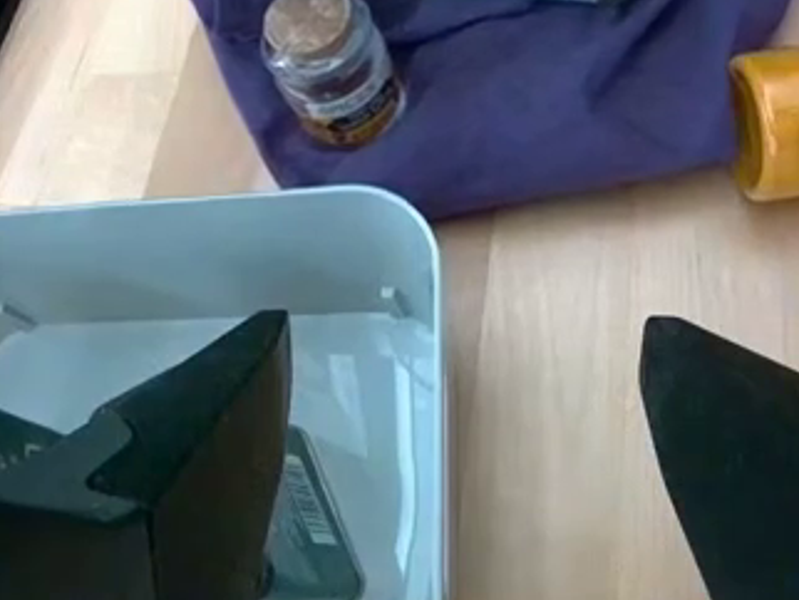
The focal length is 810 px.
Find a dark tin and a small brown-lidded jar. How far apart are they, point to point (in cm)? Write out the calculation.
Dark tin: at (299, 531), depth ≈ 22.3 cm
Small brown-lidded jar: at (326, 60), depth ≈ 26.6 cm
Offset across the image ≈ 13.9 cm
Depth offset = 26.6 − 22.3 = 4.3 cm
Total distance = √(offset across the image² + depth offset²) = √(13.9² + 4.3²) = 14.5 cm
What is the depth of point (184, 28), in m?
0.359
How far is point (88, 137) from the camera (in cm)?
34.4
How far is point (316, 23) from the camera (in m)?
0.267
